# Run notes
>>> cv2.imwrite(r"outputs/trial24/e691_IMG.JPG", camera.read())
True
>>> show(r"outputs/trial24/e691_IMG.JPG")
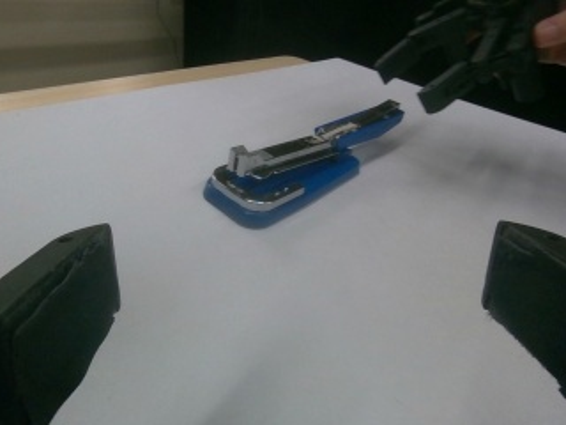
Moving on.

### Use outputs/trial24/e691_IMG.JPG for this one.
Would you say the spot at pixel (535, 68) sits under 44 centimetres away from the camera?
Yes.

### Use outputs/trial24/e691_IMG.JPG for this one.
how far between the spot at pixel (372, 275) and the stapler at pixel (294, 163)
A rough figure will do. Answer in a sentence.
I'd say 9 centimetres.

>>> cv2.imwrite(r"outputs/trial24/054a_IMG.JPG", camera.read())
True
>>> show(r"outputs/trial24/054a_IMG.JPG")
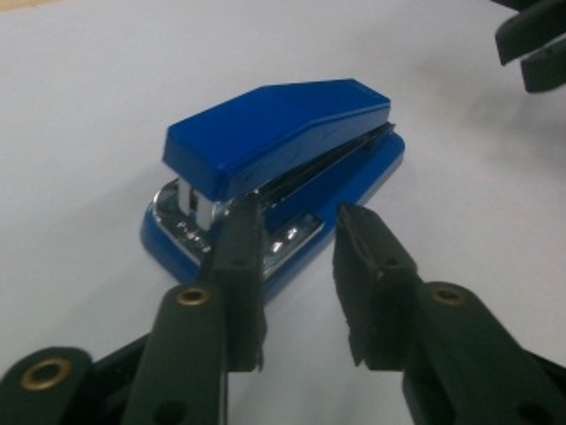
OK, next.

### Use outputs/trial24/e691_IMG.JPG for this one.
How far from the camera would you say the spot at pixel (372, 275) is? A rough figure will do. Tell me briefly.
About 23 centimetres.

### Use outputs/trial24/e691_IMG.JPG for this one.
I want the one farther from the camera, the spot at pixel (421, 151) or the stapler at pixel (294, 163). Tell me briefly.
the spot at pixel (421, 151)

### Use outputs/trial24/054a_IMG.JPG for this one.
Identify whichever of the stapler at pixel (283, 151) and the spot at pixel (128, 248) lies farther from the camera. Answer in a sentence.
My answer is the spot at pixel (128, 248).

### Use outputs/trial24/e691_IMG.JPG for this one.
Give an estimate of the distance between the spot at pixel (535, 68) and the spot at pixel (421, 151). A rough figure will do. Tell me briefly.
About 11 centimetres.

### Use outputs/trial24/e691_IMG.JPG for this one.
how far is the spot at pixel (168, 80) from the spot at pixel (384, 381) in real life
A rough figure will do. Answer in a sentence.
It comes to 41 centimetres.

